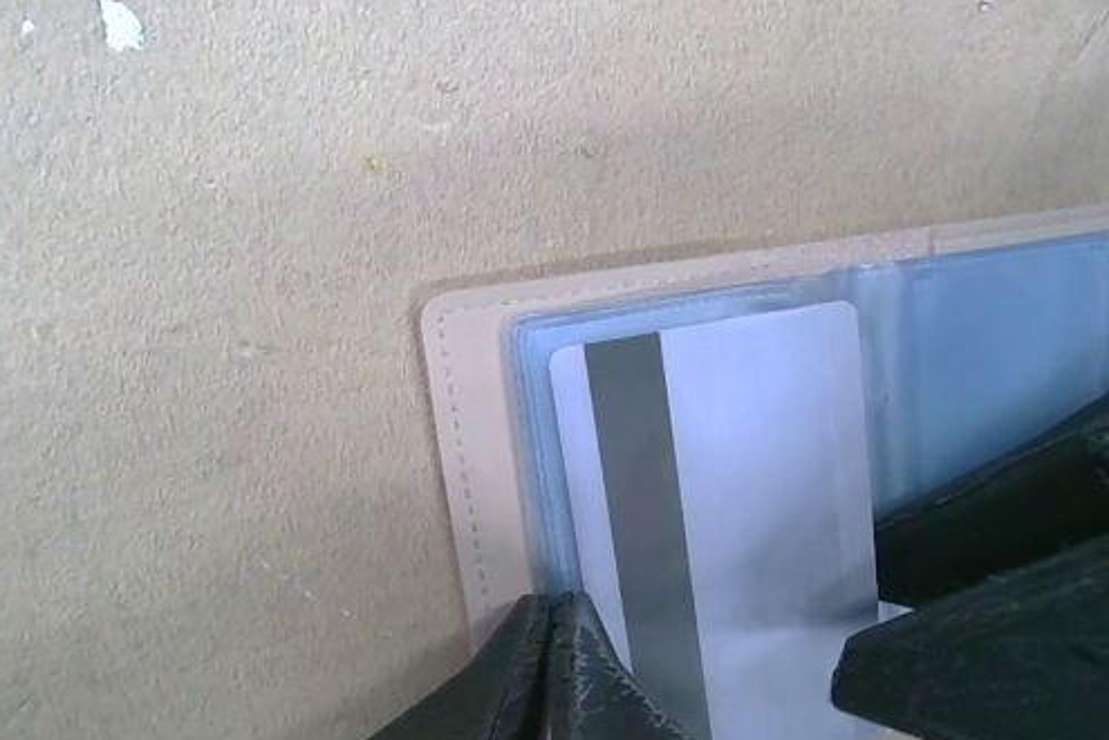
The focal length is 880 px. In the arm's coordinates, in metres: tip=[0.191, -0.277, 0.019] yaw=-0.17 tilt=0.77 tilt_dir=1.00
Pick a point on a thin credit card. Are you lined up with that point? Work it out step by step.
Thin credit card: pixel (711, 438)
Going straight down, the gripper lands at: (540, 603)
Gap right in the picture ≈ 0.030 m
Gap up in the picture ≈ 0.030 m
Picture right, in the arm's axes = (cos(yaw), sin(yaw)) = (cos(-0.17), sin(-0.17)) = (0.986, -0.169)
Picture up, in the arm's axes = (-sin(yaw), cos(yaw)) = (0.169, 0.986)
Move = gap right * picture right + gap up * picture up = 0.030 * (0.986, -0.169) + 0.030 * (0.169, 0.986) = (0.035, 0.025) m
Target = tip + move = (0.191, -0.277) + (0.035, 0.025) = (0.226, -0.252) m
Length of the move = sqrt(0.035^2 + 0.025^2) = 0.043 m
Lined up (within 0.02 m)? 0.043 >= 0.02, so no
